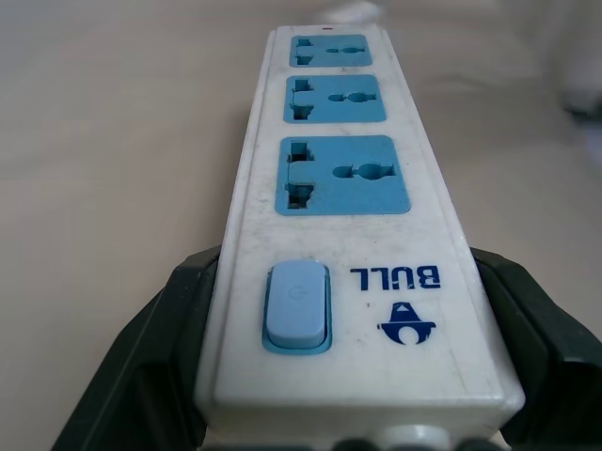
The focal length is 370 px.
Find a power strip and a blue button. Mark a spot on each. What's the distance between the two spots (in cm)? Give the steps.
Power strip: pixel (352, 328), depth ≈ 6.7 cm
Blue button: pixel (295, 315), depth ≈ 6.6 cm
Offset across the image ≈ 1.1 cm
Depth offset = 6.7 - 6.6 = 0.1 cm
Straight-line distance = sqrt(offset across the image^2 + depth offset^2) = sqrt(1.1^2 + 0.1^2) = 1.1 cm
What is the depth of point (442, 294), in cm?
7.1
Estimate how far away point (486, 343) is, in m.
0.07
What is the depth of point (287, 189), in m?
0.10
